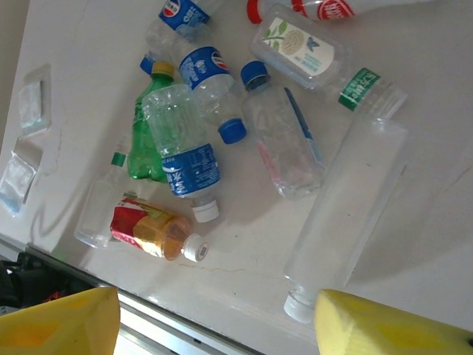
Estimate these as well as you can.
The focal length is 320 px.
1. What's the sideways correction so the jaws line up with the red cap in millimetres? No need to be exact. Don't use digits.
Right: forty-three millimetres.
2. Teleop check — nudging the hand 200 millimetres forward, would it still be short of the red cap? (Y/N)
Y.
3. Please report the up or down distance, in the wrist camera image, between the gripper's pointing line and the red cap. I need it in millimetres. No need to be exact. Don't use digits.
Up: ninety-three millimetres.
